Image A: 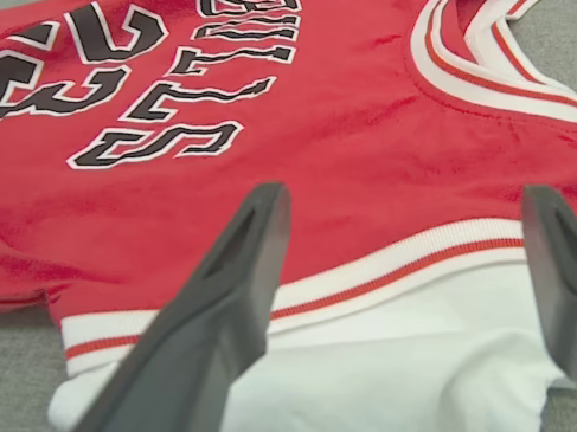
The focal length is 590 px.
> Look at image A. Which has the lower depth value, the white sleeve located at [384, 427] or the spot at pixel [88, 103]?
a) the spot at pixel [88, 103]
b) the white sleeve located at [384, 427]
b
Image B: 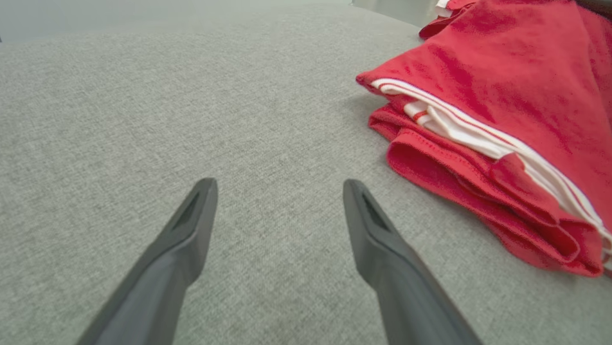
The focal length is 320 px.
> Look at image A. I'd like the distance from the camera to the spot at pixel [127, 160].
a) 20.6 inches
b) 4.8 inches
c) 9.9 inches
c
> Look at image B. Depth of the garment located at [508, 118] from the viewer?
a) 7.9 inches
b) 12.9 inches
a
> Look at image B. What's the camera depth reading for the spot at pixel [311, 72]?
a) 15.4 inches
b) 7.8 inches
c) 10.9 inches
c
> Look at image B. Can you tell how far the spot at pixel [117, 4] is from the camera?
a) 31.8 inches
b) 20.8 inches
b
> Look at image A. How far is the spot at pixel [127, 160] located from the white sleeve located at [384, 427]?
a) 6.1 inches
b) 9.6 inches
a
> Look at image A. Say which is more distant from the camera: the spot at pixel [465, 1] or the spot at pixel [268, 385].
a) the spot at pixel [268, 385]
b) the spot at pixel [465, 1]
b
